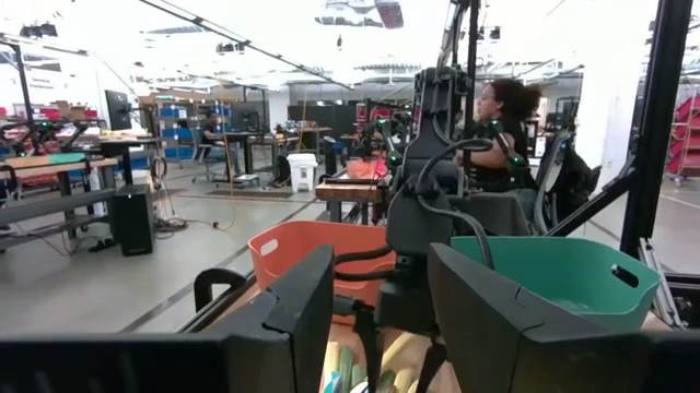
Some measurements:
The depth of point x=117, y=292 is 256.8cm.
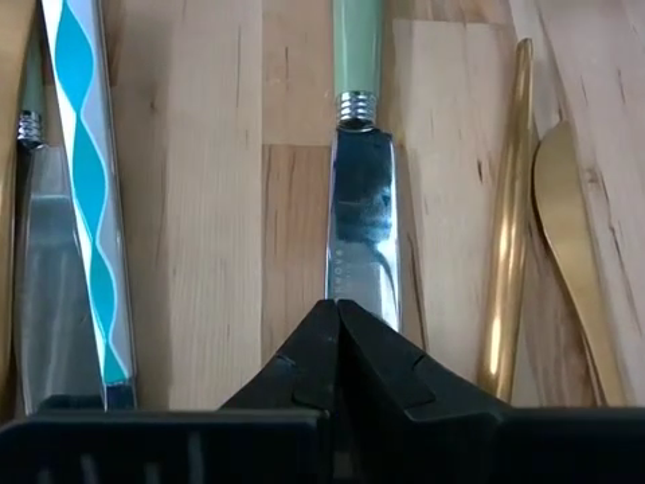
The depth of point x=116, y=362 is 9.5cm.
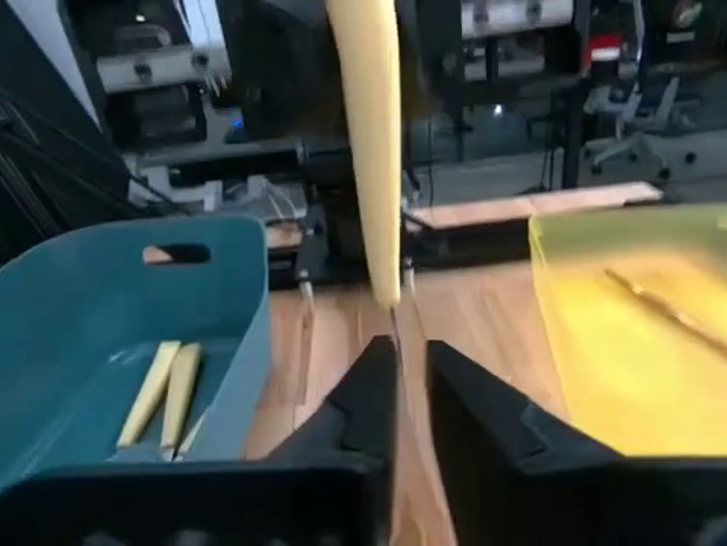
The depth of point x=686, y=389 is 33.1cm.
